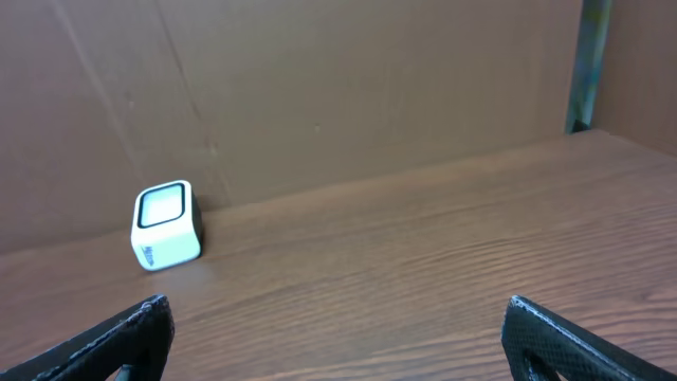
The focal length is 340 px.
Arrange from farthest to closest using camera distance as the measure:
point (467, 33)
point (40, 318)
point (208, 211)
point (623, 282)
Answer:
point (208, 211) > point (467, 33) > point (40, 318) > point (623, 282)

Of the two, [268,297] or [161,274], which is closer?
[268,297]

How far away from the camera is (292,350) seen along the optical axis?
350 mm

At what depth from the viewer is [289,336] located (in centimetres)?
36.7

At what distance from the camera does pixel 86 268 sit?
56.3 cm

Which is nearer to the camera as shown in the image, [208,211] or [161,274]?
[161,274]

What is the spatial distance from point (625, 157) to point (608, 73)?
0.561 ft

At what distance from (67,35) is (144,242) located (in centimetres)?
34.1

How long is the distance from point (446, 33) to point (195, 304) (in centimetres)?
56.1

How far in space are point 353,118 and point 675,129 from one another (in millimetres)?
496

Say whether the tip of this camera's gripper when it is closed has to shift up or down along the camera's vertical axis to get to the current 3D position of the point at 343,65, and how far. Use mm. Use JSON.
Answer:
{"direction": "up", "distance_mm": 243}

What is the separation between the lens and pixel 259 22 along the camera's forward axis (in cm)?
53.6

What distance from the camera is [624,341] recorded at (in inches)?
11.64

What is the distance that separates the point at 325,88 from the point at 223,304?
1.234ft

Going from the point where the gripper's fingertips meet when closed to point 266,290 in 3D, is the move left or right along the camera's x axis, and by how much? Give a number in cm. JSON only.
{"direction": "left", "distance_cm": 8.8}

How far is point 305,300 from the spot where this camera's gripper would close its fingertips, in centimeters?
33.2

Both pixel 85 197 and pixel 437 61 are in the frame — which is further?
pixel 85 197

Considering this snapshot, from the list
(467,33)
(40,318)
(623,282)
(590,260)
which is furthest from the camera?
(467,33)

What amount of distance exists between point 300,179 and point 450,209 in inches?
11.13

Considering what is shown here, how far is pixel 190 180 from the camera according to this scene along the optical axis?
0.643 meters

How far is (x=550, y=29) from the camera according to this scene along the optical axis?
22.78 inches

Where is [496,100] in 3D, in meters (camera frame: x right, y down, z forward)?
(0.295, -0.163, 0.625)

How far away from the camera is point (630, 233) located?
0.406 metres

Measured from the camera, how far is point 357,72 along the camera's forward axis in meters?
0.583

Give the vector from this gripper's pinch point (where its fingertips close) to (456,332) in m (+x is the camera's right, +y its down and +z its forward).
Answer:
(0.119, 0.106, 0.239)

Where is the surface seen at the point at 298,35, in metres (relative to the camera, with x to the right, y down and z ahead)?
(-0.058, -0.246, 0.549)

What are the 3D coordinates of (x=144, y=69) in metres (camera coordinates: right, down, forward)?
(-0.309, -0.193, 0.551)
